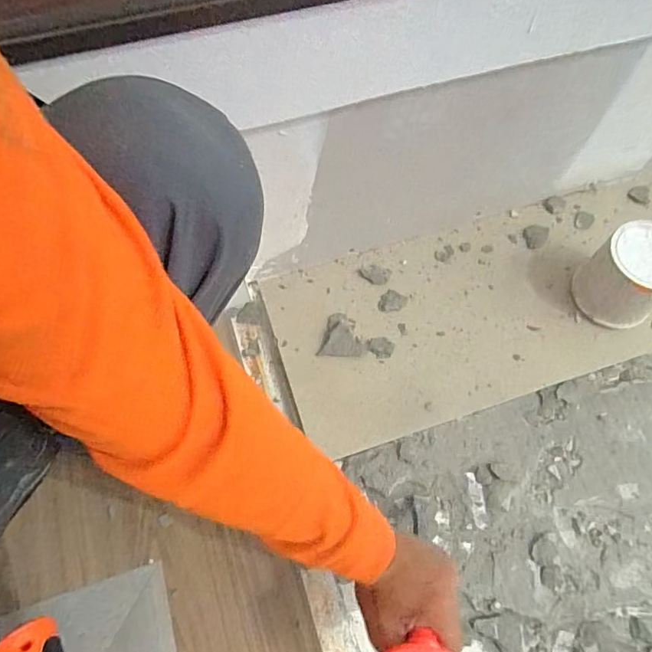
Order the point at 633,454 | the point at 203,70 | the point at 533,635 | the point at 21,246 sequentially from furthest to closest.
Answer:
the point at 633,454 → the point at 533,635 → the point at 203,70 → the point at 21,246

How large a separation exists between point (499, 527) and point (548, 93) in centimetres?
52.0

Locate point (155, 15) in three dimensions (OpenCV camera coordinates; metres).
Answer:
(-0.120, -0.218, 0.351)

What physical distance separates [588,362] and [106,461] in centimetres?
62.4

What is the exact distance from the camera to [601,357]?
0.668 m

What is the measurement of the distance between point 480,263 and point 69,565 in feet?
2.223

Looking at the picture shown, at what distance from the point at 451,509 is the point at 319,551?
0.256 m

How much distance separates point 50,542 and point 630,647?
0.690 m

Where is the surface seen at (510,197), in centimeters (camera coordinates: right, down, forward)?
(28.3, -19.6, 73.3)

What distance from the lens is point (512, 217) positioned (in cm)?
76.3

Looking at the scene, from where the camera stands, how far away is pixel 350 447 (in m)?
0.616

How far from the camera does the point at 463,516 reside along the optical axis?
591 mm

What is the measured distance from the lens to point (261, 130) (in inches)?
18.83

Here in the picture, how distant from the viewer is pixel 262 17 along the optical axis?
0.370 m

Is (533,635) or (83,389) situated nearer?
(83,389)

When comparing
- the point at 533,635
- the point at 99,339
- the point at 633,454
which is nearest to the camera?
the point at 99,339

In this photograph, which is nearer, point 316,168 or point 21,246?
point 21,246

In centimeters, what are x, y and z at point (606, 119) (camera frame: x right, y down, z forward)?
(36.9, -27.1, 63.0)

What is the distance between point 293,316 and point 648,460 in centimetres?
51.2

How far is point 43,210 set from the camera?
0.601ft

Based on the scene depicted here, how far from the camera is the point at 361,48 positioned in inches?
16.72

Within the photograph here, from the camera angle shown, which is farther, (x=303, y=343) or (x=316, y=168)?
(x=303, y=343)

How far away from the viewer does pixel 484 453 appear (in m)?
0.617
